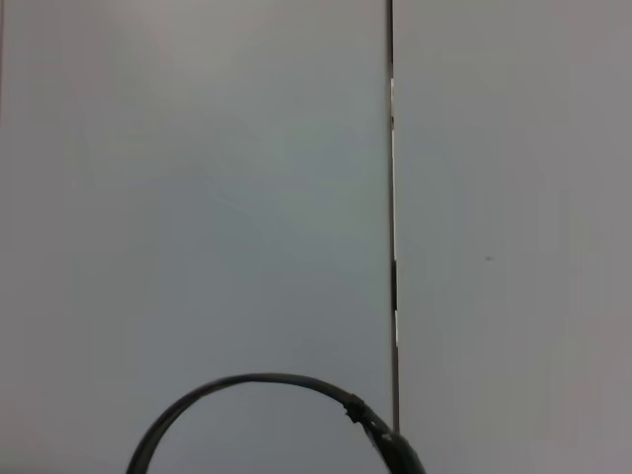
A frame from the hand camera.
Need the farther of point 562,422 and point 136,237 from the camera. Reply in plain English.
Point 136,237 lies farther out.

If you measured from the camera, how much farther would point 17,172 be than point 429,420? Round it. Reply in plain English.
Point 17,172 is 10 centimeters farther back.

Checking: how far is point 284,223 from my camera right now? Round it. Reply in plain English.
Approximately 52 centimeters.

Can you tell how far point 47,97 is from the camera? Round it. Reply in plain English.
It's 58 centimeters away.

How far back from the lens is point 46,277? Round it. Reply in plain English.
Looks like 57 centimeters.

